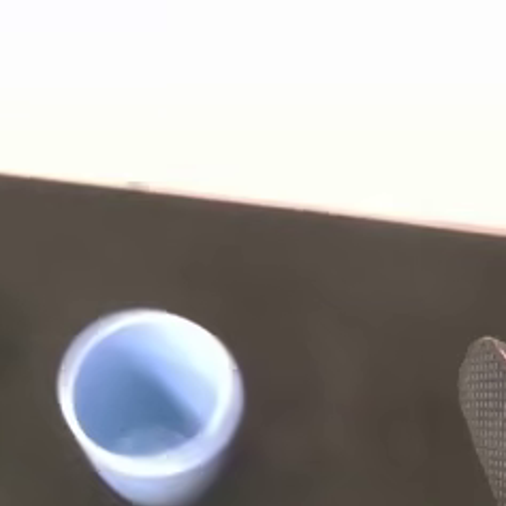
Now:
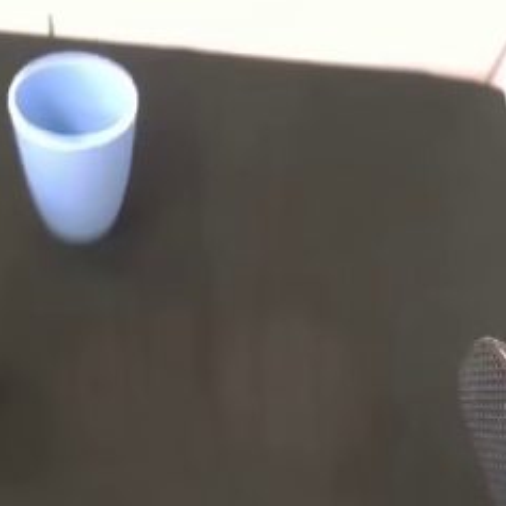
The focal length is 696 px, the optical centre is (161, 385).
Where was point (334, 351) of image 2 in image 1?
out of view
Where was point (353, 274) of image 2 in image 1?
out of view
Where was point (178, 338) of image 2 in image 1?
out of view
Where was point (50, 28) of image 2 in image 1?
[128, 180]
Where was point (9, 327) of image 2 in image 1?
out of view
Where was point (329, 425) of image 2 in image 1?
out of view
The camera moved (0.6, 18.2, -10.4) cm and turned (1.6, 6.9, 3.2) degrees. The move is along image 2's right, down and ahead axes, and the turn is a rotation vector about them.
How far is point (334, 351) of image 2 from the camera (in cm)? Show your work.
Match in image 1: out of view, so can't triangulate
Depth by eye: about 46.5 cm
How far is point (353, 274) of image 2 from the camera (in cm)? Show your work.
Match in image 1: out of view, so can't triangulate
Depth by eye: about 49.7 cm
